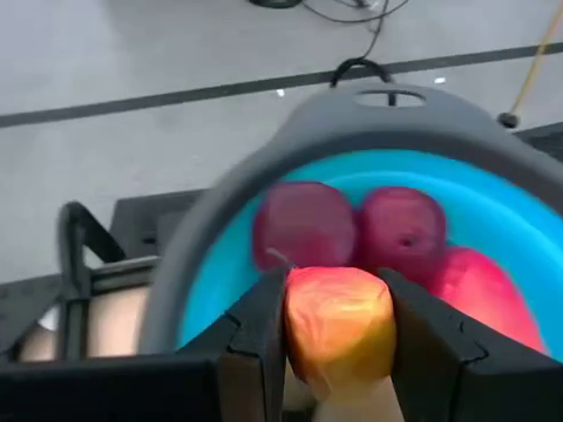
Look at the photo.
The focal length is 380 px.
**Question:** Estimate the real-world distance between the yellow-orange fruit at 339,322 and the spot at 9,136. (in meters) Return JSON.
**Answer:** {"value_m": 1.86}

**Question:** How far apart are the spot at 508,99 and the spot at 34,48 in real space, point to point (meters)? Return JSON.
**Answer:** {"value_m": 2.18}

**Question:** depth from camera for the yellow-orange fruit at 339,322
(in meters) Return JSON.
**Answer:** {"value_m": 0.08}

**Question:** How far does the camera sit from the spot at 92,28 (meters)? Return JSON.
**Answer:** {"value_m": 1.90}

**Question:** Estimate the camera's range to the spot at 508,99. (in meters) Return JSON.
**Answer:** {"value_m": 1.62}

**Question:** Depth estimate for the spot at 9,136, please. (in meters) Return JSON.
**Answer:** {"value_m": 1.56}

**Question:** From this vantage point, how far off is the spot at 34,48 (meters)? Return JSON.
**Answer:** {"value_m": 1.83}

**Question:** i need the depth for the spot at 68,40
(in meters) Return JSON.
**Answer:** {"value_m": 1.85}

